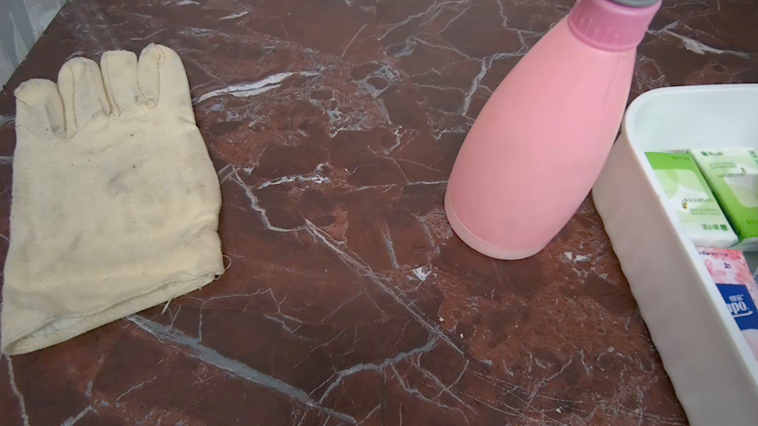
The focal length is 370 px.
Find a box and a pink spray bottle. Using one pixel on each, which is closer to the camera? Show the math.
Box: pixel (690, 198), depth ≈ 24.7 cm
Pink spray bottle: pixel (531, 159), depth ≈ 19.1 cm
Depths: 19.1 < 24.7
Answer: pink spray bottle
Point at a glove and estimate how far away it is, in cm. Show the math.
Pixel: (114, 245)
Edges: (11, 202), (220, 193)
Apparent span = √((220 - 11)² + (202 - 193)²) = 209 px
True span ≈ 14.7 cm
Distance from the camera = focal length × true span / apparent span = 370 × 14.7 / 209 = 26.0 cm
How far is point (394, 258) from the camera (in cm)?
25.8
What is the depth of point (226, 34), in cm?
37.2
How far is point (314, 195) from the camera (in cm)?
28.1
